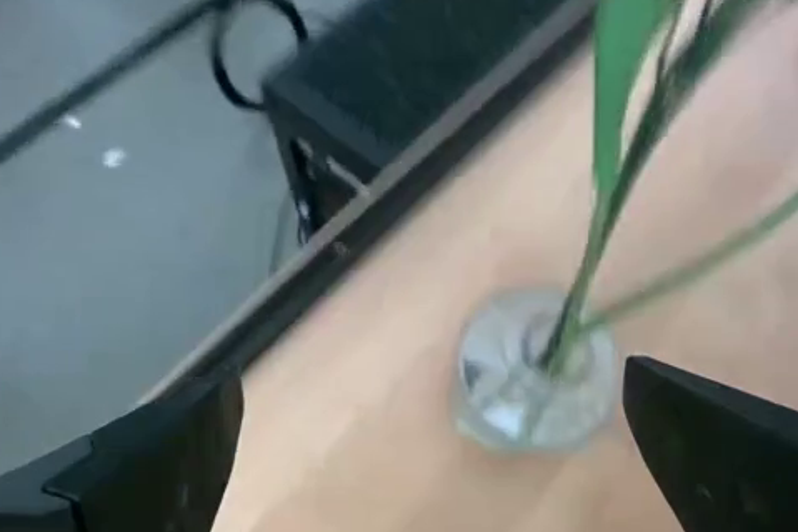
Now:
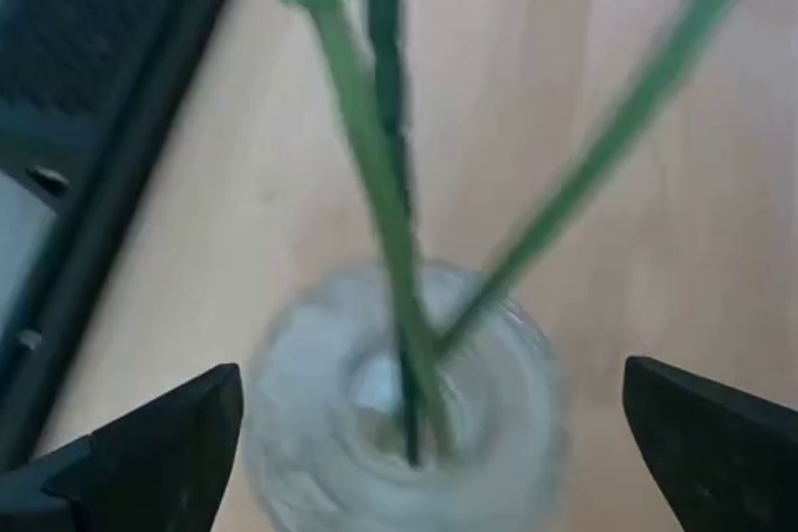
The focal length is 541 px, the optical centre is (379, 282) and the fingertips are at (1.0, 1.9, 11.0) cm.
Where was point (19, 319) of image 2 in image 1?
[338, 234]
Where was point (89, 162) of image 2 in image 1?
[388, 184]
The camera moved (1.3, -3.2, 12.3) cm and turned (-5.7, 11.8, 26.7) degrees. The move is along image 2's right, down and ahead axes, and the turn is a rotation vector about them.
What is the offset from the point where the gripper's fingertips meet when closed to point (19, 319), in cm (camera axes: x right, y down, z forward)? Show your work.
Match in image 1: (338, 234)
Lens distortion: small
Corrected for the turn = (338, 234) rotated by (5.7, -11.8, -26.7) degrees = (194, 229)
Shift in x = 194 - 19 = 175 px
Pixels from centre = 194 - 379 = -185 px
Depth = (focal length × move right - pixels from centre × move ahead) / shift = (541 × 1.3 - (-185) × 12.3) / 175 = (703.3 - (-2275.5)) / 175 = 2978.8 / 175 = 17.0 cm
Right of the camera ≈ -11.5 cm
Down from the camera ≈ 1.2 cm
From the fingertips = (right, down, depth) - fingertips = (-11.5, 1.2, 17.0) - (1.0, 1.9, 11.0) = (-12.5, -0.7, 6.0) cm
If I closed now, would that point be between the fingertips? no
